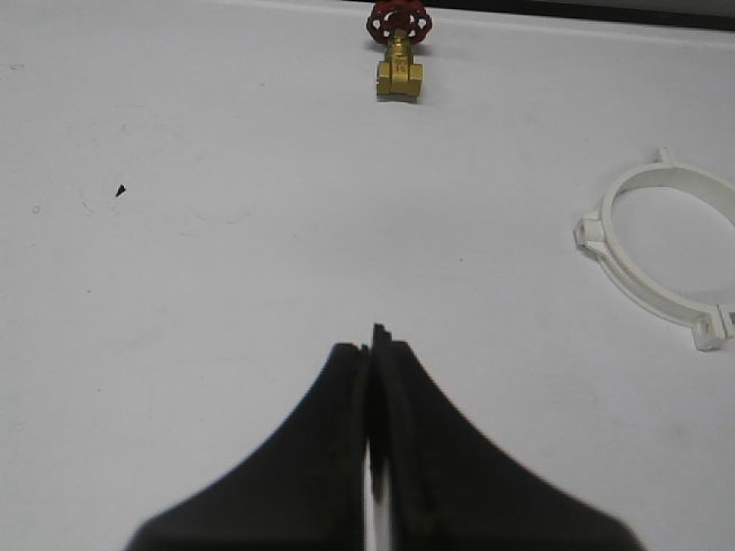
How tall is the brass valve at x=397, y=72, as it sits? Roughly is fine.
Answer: 3 centimetres.
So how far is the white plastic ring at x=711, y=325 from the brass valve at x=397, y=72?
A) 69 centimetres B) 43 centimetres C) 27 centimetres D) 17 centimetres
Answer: C
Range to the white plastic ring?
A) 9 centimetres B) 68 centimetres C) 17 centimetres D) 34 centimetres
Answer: D
